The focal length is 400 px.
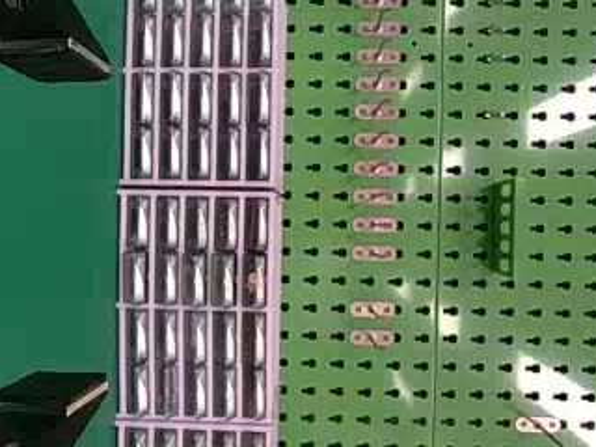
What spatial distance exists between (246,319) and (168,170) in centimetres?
24.0

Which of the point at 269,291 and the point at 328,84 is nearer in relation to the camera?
the point at 269,291

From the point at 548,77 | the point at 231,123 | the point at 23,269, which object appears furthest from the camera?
the point at 548,77

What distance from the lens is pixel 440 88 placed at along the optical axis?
0.71 metres

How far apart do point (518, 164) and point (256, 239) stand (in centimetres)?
48.8

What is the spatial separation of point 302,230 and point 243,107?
0.809 ft

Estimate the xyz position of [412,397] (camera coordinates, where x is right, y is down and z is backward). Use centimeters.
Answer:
(20.4, 31.1, -70.9)

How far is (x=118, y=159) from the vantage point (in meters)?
0.57

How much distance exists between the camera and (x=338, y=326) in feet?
2.35

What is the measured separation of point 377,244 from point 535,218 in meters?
0.28

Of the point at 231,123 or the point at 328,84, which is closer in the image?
the point at 231,123

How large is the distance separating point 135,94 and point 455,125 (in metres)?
0.53

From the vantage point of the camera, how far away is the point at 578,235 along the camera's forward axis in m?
0.70

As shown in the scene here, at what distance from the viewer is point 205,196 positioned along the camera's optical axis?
56.7 centimetres

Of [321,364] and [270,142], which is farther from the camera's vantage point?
[321,364]

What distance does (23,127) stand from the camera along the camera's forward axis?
39.8 centimetres

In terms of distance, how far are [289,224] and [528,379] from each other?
19.93 inches

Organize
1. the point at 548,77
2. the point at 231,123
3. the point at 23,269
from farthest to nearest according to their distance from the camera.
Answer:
the point at 548,77, the point at 231,123, the point at 23,269

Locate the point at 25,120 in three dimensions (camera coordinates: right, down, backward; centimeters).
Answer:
(-27.2, -10.3, -40.1)

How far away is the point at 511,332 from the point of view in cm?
70.3

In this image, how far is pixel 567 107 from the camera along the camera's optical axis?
2.302 feet

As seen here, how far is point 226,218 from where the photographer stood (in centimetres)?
56.4

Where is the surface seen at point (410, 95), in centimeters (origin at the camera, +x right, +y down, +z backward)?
(20.0, -22.7, -71.3)
